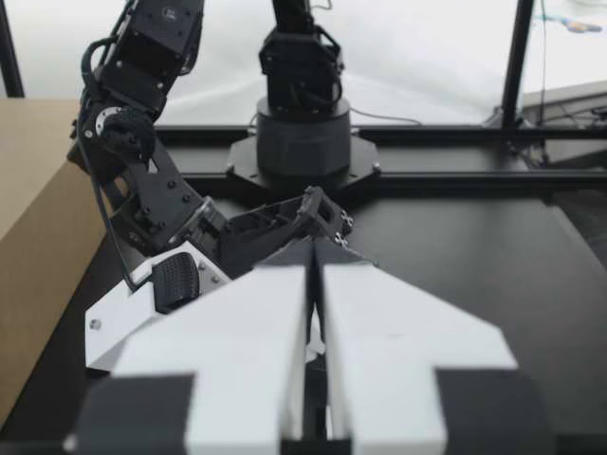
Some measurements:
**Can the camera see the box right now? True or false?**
true

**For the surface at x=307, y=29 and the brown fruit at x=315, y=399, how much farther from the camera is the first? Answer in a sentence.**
I can't tell, because I don't see any brown fruit.

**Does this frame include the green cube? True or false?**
false

